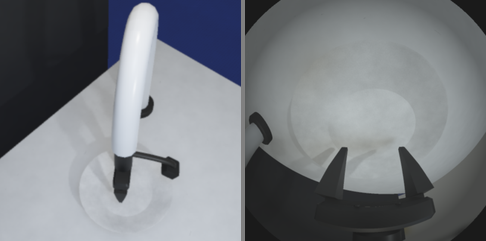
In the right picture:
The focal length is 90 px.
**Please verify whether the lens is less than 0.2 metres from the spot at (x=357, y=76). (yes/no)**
Yes.

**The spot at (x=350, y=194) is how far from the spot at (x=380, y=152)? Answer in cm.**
51.3 centimetres.

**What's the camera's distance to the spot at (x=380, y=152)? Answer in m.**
0.156 metres.

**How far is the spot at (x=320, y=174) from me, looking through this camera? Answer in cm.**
21.9 centimetres.

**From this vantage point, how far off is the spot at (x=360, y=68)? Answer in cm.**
7.7 centimetres.

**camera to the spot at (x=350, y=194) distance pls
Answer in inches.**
17.4 inches.

